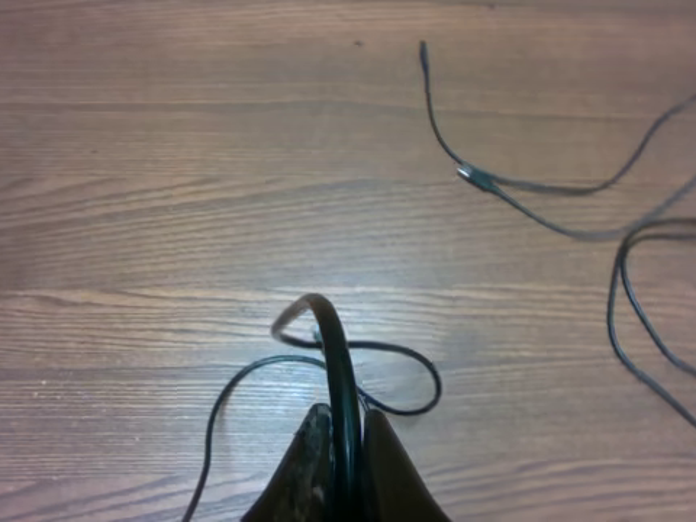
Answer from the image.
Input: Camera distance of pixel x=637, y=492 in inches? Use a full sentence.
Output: Seen from the camera, pixel x=637, y=492 lies at a depth of 16.2 inches.
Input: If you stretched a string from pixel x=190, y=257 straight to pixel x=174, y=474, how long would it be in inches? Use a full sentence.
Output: Going straight from pixel x=190, y=257 to pixel x=174, y=474 covers 7.7 inches.
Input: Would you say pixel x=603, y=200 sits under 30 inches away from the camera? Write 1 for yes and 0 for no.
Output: 1
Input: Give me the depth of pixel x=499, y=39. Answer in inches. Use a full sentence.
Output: The camera's distance to pixel x=499, y=39 comes out to 22.7 inches.
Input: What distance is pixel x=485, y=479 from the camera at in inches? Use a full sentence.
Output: Seen from the camera, pixel x=485, y=479 lies at a depth of 16.1 inches.
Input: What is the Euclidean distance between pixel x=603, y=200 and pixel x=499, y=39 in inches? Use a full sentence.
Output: Pixel x=603, y=200 and pixel x=499, y=39 sit about 9.4 inches from each other.
